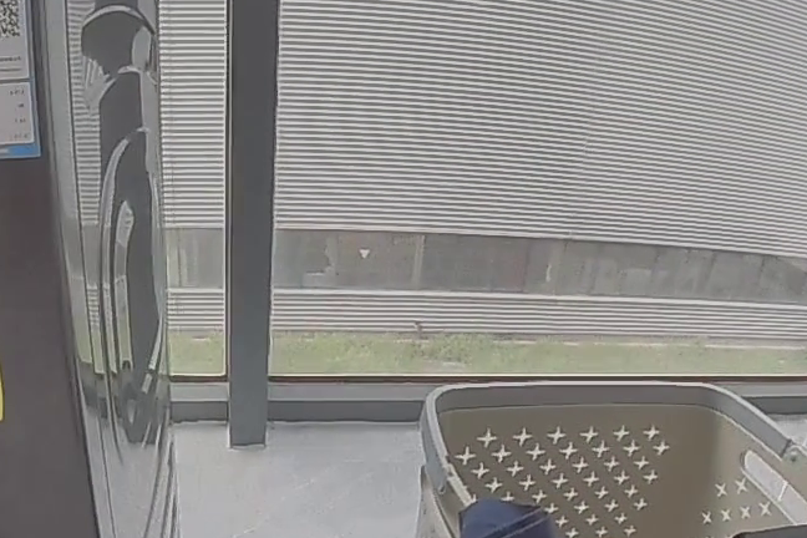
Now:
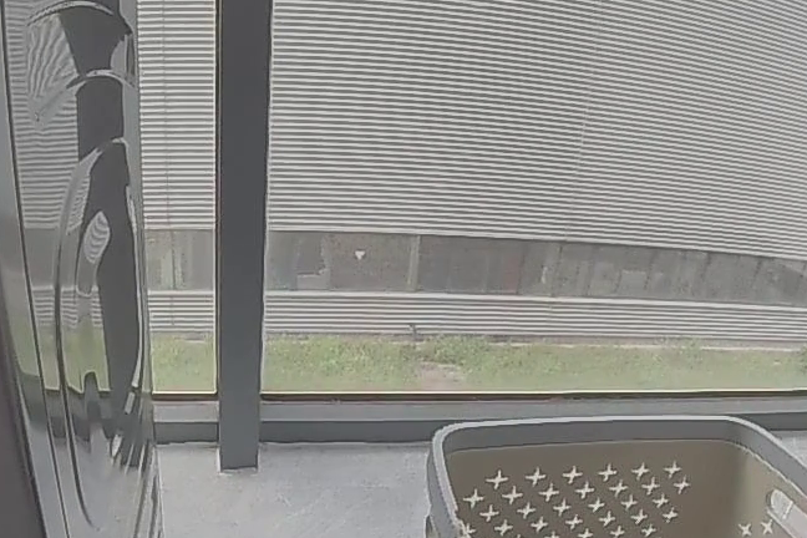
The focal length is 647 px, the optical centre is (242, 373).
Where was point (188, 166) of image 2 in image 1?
[202, 161]
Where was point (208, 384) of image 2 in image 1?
[219, 367]
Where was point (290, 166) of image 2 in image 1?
[299, 160]
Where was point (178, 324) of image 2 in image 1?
[191, 320]
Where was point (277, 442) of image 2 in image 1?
[284, 421]
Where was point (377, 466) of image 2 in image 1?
[381, 443]
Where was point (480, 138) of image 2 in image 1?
[475, 132]
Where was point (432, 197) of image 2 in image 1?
[431, 188]
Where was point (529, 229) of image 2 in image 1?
[524, 219]
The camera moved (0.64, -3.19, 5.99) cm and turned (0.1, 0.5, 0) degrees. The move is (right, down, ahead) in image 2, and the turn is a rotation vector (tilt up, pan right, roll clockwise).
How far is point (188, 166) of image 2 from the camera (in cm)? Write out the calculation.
Match in image 1: (202, 161)
Lens distortion: small
Without the rotation = (202, 161) rotated by (-0.1, -0.5, 0) degrees = (196, 162)
Parallax in x = 196 - 188 = 8 px, too small to triangulate
Estimated depth ≈ 97.4 cm
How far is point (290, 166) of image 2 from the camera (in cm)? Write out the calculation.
Match in image 1: (299, 160)
Lens distortion: small
Without the rotation = (299, 160) rotated by (-0.1, -0.5, 0) degrees = (293, 161)
Parallax in y = 161 - 166 = -5 px, too small to triangulate
Estimated depth ≈ 101.9 cm
